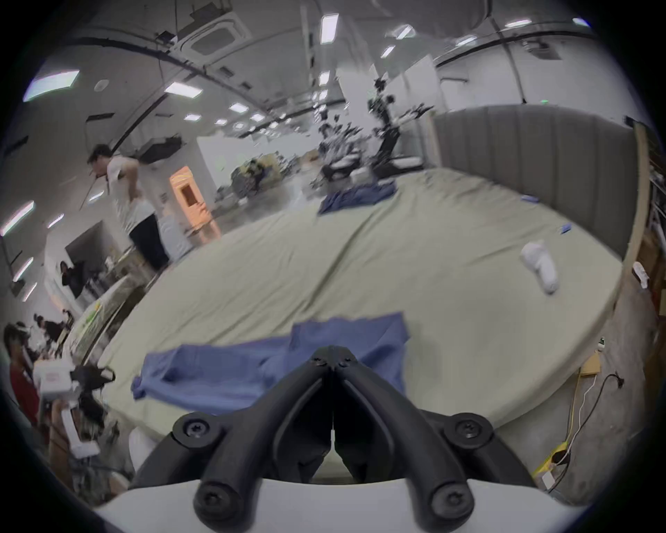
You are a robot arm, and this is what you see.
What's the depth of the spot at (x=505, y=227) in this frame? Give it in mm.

Its depth is about 363mm.

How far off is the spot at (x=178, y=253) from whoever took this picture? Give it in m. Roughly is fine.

I'd say 2.35m.

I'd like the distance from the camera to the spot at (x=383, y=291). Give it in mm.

351mm from the camera.

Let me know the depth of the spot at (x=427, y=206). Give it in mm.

About 574mm from the camera.

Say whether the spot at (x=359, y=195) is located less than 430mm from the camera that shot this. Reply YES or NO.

NO.

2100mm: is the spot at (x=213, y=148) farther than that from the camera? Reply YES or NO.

YES.

